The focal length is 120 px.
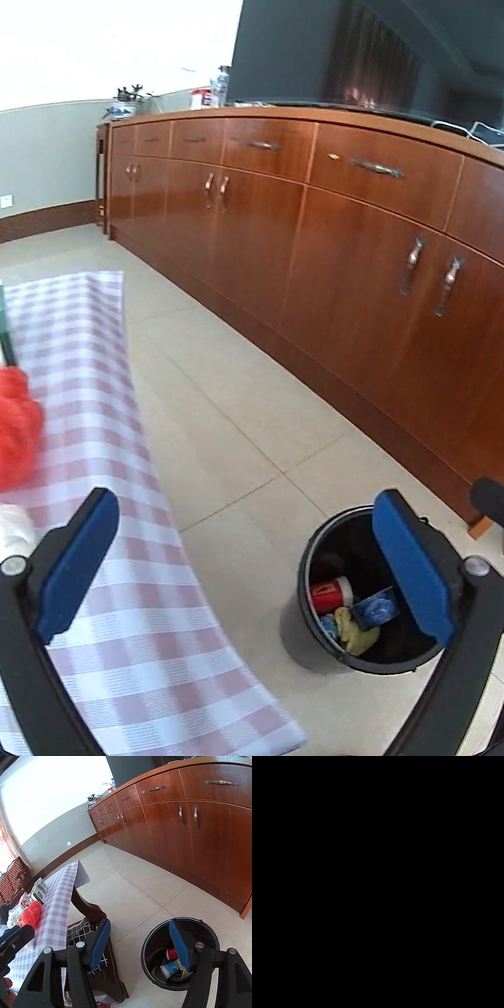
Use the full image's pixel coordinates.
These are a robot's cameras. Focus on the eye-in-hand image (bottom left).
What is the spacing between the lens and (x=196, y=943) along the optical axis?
6.4cm

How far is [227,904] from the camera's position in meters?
0.509

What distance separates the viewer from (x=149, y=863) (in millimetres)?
1132

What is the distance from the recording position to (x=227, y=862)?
15.67 inches

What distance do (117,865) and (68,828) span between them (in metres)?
1.764

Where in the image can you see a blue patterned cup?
(170, 968)

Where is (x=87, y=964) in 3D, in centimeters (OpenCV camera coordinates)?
(-2.5, 4.9, 5.8)

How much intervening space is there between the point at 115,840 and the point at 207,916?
1439mm

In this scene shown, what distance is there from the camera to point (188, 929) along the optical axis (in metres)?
0.366

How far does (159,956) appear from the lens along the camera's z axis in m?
0.417

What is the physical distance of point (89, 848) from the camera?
241.3 centimetres

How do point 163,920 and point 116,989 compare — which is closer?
point 116,989

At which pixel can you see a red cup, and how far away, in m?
[171, 953], 0.423 m

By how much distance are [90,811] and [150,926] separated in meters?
2.084

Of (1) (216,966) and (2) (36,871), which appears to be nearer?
(1) (216,966)

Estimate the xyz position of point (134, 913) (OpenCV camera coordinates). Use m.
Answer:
(0.051, 0.203, 0.748)

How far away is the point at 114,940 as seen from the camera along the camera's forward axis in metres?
0.646

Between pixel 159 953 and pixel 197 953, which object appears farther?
pixel 159 953

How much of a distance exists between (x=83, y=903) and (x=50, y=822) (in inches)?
95.12
